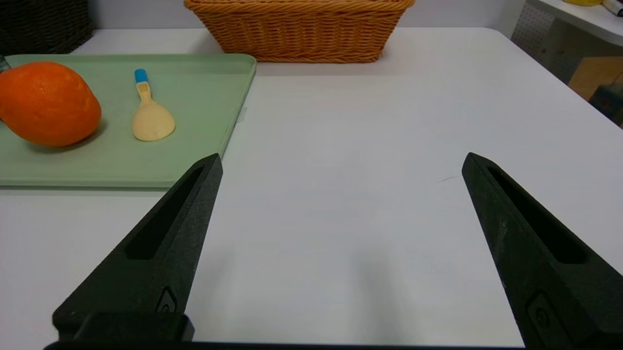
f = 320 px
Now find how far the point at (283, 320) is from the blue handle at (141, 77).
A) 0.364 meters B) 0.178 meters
A
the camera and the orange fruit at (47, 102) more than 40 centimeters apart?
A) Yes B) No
B
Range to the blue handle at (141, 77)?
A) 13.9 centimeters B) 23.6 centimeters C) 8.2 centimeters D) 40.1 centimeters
D
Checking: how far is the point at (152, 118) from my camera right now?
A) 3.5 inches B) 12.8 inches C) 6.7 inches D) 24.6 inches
B
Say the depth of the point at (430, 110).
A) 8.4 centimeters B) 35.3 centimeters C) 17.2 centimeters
B
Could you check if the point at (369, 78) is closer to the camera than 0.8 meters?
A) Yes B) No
A
